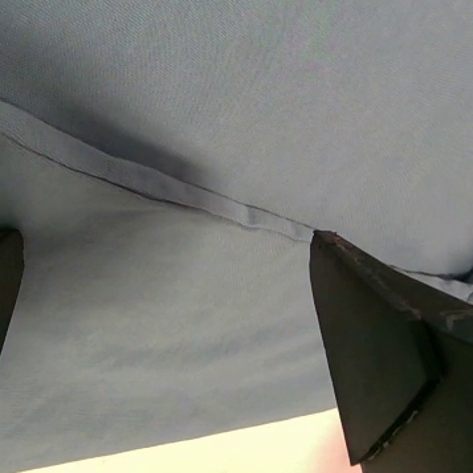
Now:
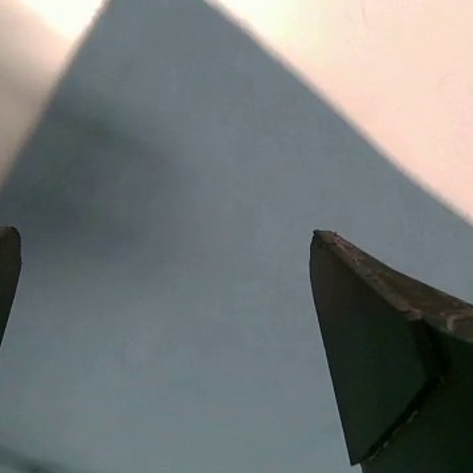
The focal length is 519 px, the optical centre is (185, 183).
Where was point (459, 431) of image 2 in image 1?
on the gripper
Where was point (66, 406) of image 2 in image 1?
[33, 337]
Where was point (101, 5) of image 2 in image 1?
out of view
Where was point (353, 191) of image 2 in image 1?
[429, 28]
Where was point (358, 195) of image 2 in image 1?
[432, 34]
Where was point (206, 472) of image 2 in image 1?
[197, 396]
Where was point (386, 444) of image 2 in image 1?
on the gripper
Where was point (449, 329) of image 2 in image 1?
on the gripper
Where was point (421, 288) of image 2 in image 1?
on the gripper
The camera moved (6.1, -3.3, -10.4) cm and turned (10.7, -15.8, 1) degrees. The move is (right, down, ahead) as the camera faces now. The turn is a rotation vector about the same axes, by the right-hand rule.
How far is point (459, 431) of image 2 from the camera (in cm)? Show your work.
Same point in image 1: it moves with the camera, so can't triangulate
Depth ≈ 6.8 cm
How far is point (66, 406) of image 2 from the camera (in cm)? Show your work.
Same point in image 1: (33, 337)
Lens distortion: small
Without the rotation = (33, 337) rotated by (-10.7, 15.8, -1) degrees = (179, 443)
Shift in x = 179 - 66 = 113 px
Pixels from centre = 179 - 185 = -6 px
Depth = (focal length · move right - pixels from centre · move ahead) / shift = (519 · 6.1 - (-6) · (-10.4)) / 113 = (3165.9 - 62.4) / 113 = 3103.5 / 113 = 27.5 cm
